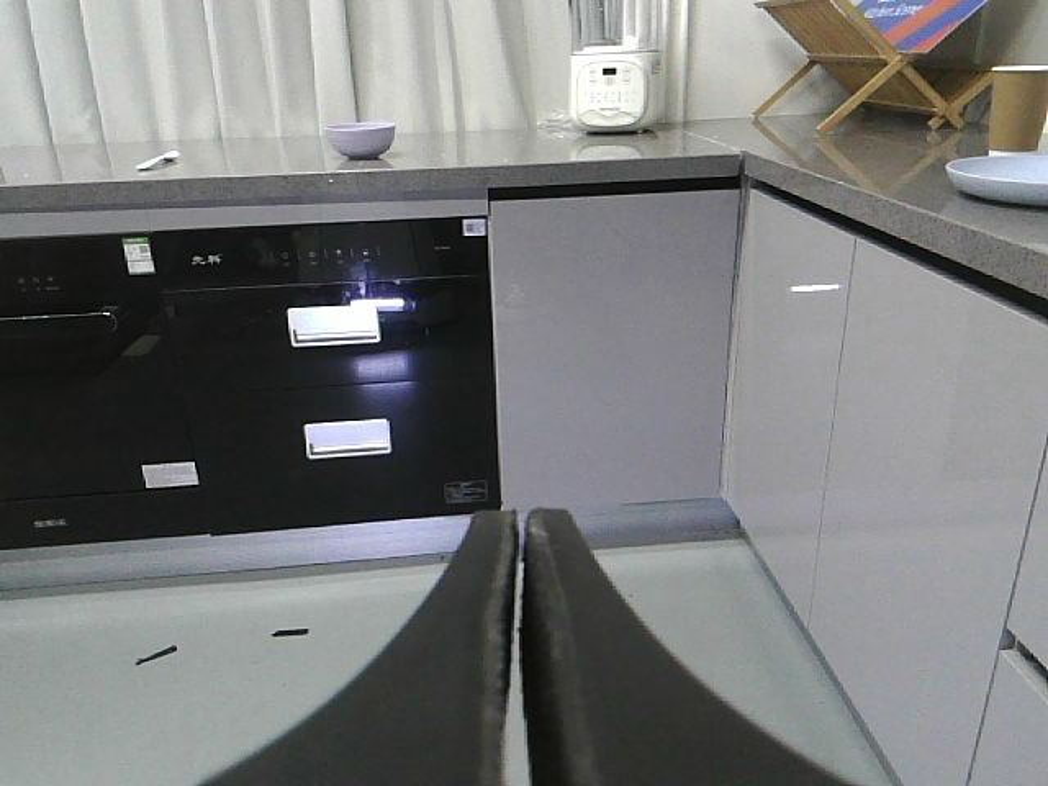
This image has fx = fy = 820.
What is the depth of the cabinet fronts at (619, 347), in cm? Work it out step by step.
Physical span ≈ 45.0 cm
Edge pixels: (495, 347), (727, 347)
Span in the image = 727 - 495 = 232 px
Depth = focal length * physical span / span in the image = 820 * 45.0 / 232 = 159.1 cm
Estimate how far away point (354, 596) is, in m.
1.63
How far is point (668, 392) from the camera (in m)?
1.62
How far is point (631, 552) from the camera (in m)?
1.71
